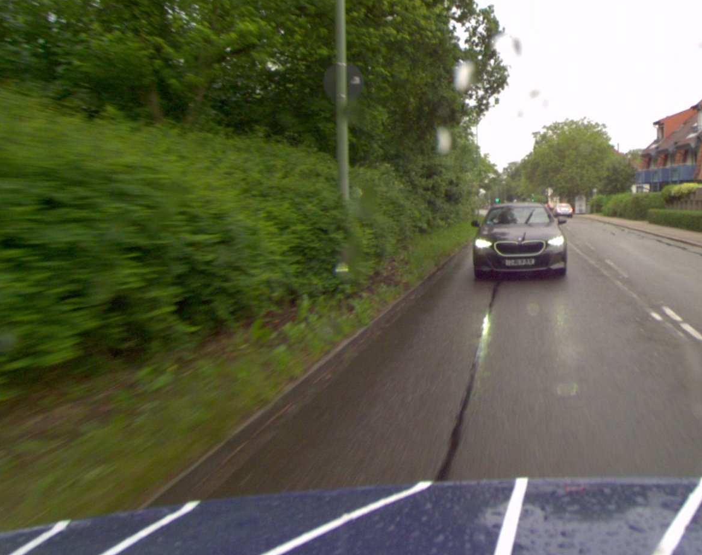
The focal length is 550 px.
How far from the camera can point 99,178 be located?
17.2 ft

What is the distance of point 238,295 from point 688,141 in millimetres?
39581

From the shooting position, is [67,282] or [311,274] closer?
[67,282]

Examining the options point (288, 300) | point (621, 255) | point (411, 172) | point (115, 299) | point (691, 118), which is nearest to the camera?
point (115, 299)

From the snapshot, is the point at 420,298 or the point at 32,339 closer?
the point at 32,339

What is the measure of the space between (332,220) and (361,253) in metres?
0.62

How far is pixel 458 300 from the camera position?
9.33 metres

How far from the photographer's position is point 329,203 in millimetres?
8671

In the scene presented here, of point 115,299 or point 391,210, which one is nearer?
point 115,299

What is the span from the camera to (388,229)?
36.5 ft

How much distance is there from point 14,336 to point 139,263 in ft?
3.35

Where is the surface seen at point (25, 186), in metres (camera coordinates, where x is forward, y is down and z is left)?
(4.48, -0.65, 2.05)

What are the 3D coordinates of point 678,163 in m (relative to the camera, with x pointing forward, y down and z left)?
(37.60, -8.62, -25.59)

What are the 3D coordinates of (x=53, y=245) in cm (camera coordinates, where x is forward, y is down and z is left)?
(439, -25, 183)

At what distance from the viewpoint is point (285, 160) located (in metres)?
11.0

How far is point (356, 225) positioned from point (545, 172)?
72.3 m

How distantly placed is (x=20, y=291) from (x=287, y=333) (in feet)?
10.6

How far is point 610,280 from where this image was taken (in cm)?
993

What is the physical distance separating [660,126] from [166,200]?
1987 inches

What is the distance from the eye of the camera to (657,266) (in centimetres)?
1133

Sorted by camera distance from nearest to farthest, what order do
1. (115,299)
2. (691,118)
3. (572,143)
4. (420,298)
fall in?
(115,299), (420,298), (691,118), (572,143)

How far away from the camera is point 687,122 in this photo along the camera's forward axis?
135 ft

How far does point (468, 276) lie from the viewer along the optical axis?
12.1 metres
